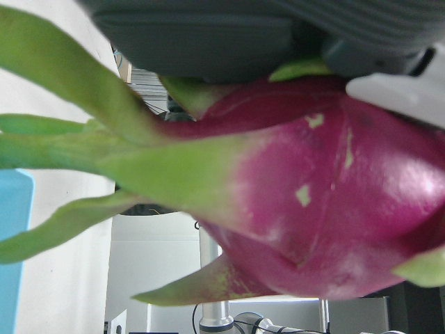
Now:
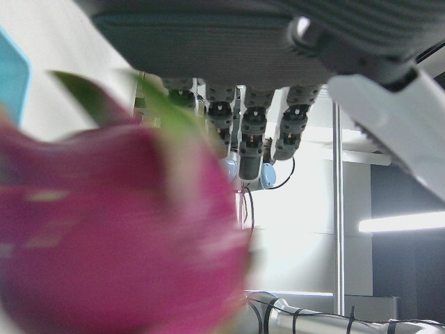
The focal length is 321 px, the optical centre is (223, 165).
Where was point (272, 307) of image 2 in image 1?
[257, 328]
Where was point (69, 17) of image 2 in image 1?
hidden
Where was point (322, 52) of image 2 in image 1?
on the gripper
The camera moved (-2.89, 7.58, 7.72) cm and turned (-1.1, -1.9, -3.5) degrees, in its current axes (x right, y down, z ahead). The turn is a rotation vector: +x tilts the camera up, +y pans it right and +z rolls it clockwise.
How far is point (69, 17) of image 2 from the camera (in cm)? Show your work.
In image 1: hidden, so can't triangulate
Depth by eye ≈ 59.7 cm
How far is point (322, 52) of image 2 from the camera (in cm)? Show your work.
In image 1: it moves with the camera, so can't triangulate
Depth by eye ≈ 7.7 cm
